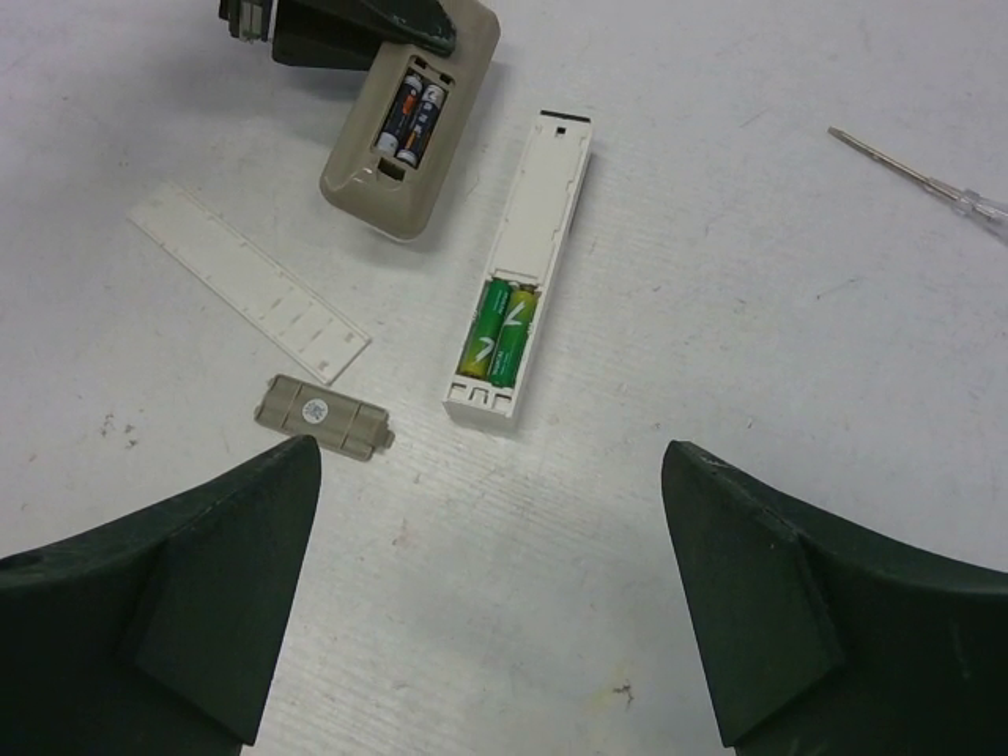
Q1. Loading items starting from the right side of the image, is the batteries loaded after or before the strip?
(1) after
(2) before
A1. (2) before

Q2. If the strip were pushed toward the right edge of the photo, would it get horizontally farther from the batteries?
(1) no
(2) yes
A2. (1) no

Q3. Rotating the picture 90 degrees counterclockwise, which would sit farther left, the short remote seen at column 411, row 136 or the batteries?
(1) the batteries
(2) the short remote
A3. (2) the short remote

